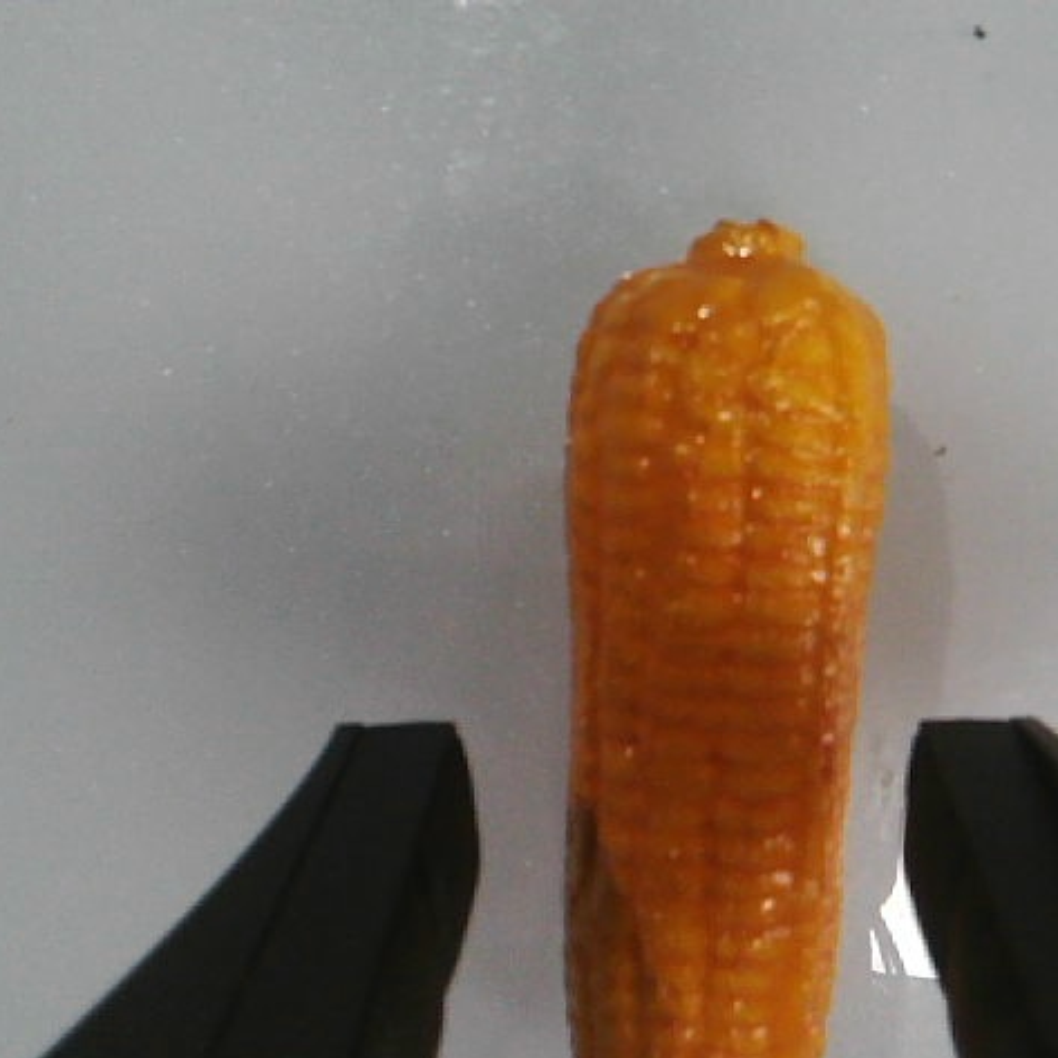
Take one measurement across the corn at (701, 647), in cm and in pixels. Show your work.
True size ≈ 3.7 cm
Endpoints: (573, 647), (860, 647)
Size in the image = 860 - 573 = 287 px
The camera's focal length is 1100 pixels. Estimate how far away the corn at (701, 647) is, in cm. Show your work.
Depth = focal length × true size / size in the image = 1100 × 3.7 / 287 = 14.2 cm
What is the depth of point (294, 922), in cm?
8.3
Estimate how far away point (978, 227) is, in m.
0.17
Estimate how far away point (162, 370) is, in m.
0.19
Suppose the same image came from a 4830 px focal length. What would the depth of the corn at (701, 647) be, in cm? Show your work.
Depth = focal length × true size / size in the image = 4830 × 3.7 / 287 = 62.3 cm
